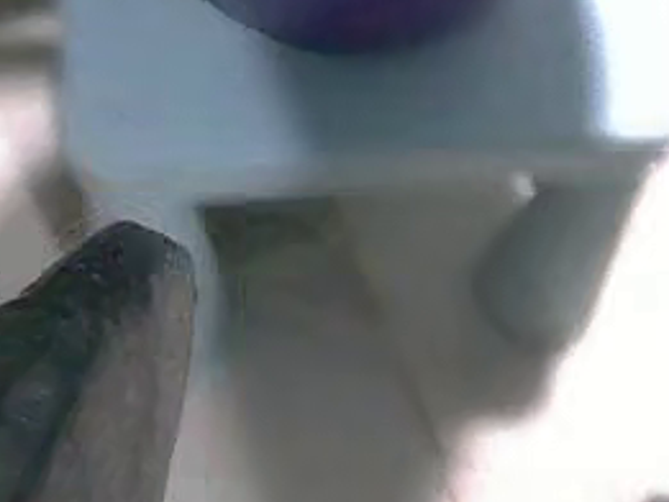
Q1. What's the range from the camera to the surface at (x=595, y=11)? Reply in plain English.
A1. The z-distance from the camera to the surface at (x=595, y=11) is 486 mm.

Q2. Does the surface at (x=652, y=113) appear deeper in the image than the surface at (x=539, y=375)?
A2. Nope

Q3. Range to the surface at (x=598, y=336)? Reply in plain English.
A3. Along the camera's viewing axis, the surface at (x=598, y=336) is 729 mm out.

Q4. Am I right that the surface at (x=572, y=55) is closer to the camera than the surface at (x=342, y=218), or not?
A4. Yep

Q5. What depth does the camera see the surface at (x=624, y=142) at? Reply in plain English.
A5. The camera is separated from the surface at (x=624, y=142) by 476 mm.

